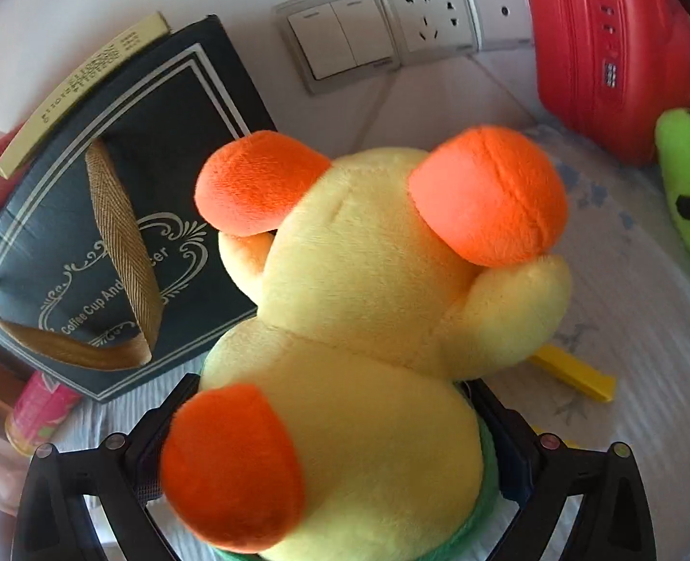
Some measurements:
Quick one: depth of the spot at (141, 475)?

about 5.0 cm

camera to the spot at (539, 126) distance pls

about 23.5 cm

What is the depth value of the spot at (283, 70)?

about 17.3 cm

depth from camera for the spot at (585, 361)

about 11.4 cm

